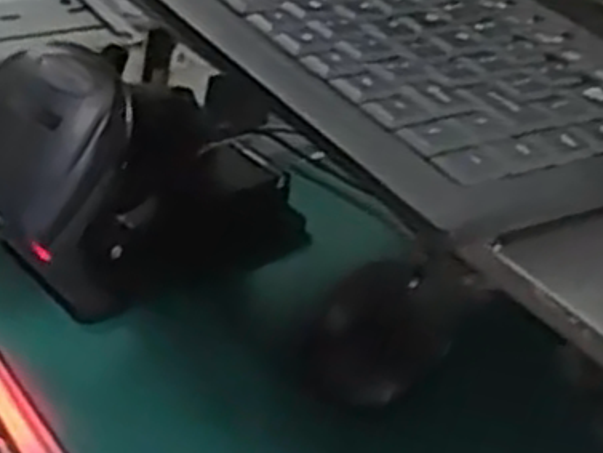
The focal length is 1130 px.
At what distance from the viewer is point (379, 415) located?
51.8 centimetres

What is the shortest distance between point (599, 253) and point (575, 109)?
0.053 m

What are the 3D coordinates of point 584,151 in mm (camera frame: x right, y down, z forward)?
(91, -24, 386)

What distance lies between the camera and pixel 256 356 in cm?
54.2

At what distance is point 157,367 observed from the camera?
522 millimetres

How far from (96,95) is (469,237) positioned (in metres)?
0.188

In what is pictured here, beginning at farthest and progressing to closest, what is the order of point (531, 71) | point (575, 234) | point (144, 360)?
point (144, 360)
point (531, 71)
point (575, 234)

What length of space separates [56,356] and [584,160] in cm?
25.2

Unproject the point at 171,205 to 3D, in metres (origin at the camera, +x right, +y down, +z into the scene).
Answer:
(-0.068, -0.011, 0.590)

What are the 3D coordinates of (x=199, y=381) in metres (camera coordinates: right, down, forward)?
(-0.048, 0.073, 0.524)

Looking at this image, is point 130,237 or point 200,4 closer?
point 200,4

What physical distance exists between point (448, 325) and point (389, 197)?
206mm

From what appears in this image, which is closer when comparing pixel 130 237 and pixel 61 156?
pixel 61 156

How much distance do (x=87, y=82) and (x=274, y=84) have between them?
10.0 cm

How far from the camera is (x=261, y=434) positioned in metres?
0.505

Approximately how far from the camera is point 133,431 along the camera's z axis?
1.593 feet

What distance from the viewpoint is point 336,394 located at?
0.525 meters

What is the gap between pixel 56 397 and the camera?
1.595 ft

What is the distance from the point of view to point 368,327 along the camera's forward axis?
0.545 m

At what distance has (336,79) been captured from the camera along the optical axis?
40.2cm

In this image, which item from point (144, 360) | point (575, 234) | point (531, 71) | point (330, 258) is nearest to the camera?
point (575, 234)

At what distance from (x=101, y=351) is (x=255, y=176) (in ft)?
0.489

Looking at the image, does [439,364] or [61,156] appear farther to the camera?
[439,364]
